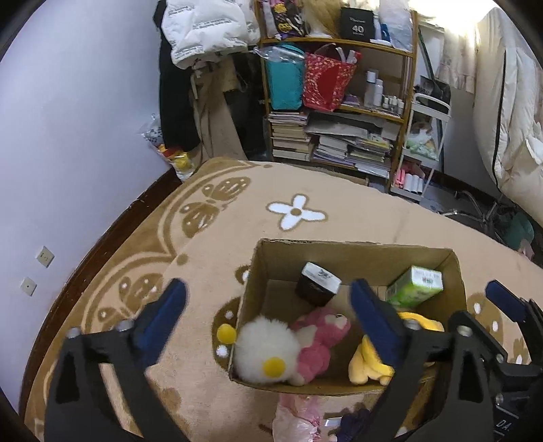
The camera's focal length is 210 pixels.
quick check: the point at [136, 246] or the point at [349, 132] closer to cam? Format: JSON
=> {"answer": "point at [136, 246]"}
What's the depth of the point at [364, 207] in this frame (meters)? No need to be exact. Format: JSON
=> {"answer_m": 0.40}
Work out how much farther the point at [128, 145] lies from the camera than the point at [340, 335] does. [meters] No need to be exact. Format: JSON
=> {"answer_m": 0.69}
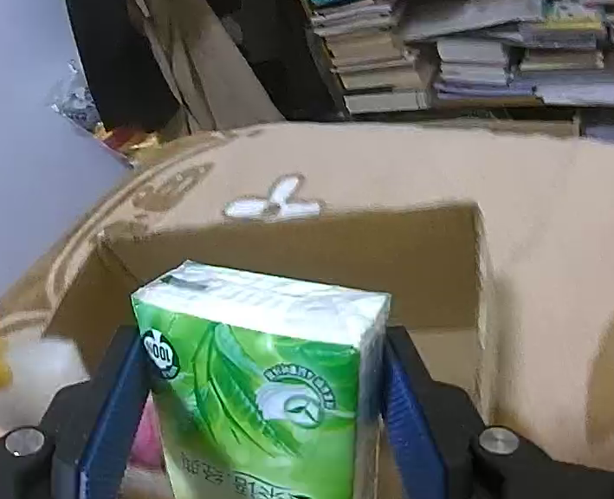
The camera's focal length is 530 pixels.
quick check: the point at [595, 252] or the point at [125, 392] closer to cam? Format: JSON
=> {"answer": "point at [125, 392]"}
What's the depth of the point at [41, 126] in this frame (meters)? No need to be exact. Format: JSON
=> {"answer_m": 1.23}
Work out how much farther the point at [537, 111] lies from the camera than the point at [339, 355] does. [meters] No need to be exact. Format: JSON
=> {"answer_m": 0.96}
